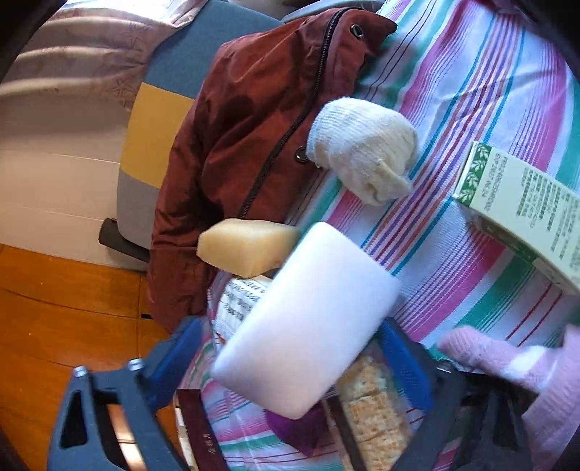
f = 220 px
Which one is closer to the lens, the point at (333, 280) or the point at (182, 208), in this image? point at (333, 280)
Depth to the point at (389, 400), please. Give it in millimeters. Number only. 86
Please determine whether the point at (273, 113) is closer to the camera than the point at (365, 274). no
